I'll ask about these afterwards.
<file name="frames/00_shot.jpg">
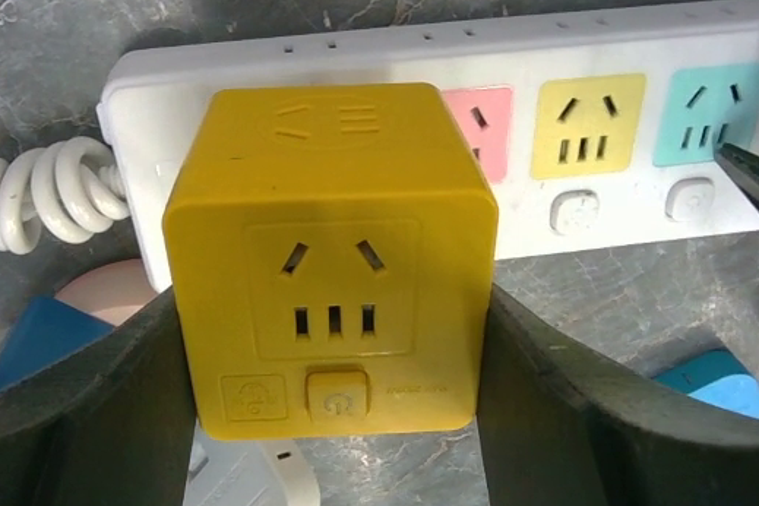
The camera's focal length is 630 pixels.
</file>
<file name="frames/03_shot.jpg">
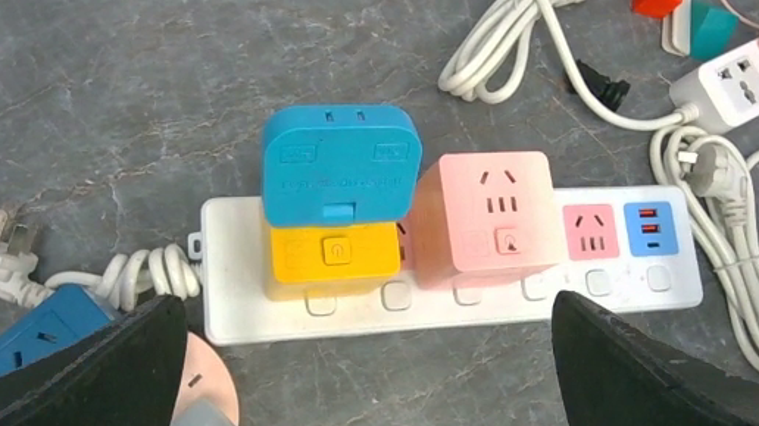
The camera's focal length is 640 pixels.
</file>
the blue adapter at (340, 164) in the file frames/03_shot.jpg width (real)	6.4 centimeters
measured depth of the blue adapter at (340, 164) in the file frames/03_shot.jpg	25.8 centimeters
